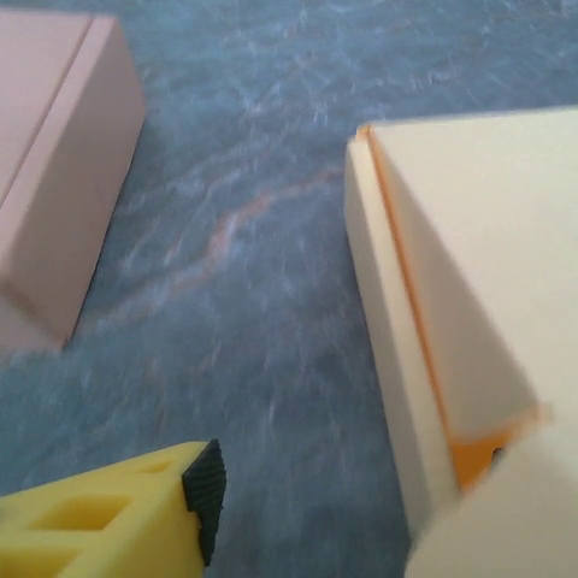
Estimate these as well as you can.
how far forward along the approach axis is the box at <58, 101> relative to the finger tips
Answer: 3.0 in
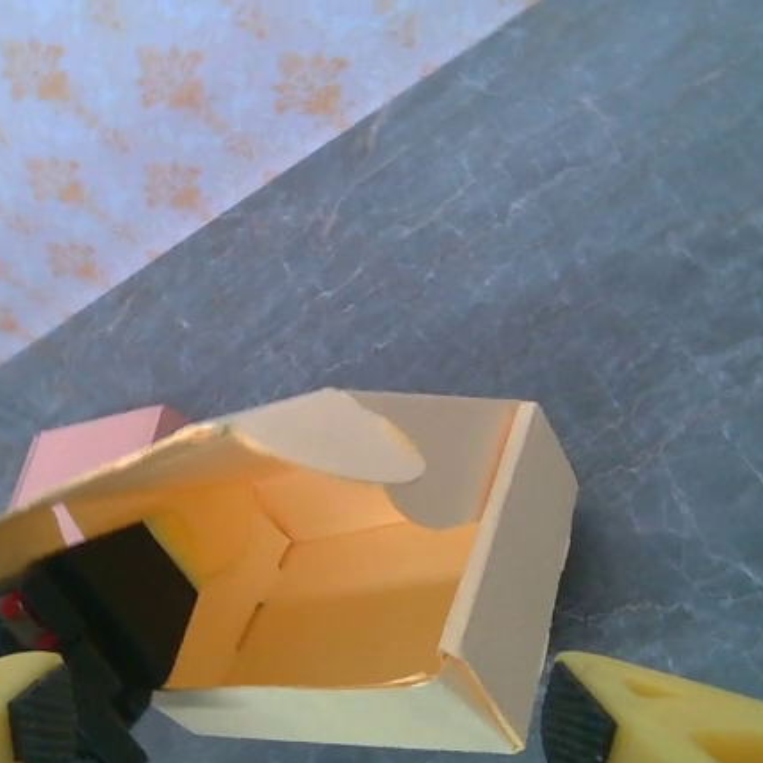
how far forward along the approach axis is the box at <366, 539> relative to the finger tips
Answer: 7.2 in
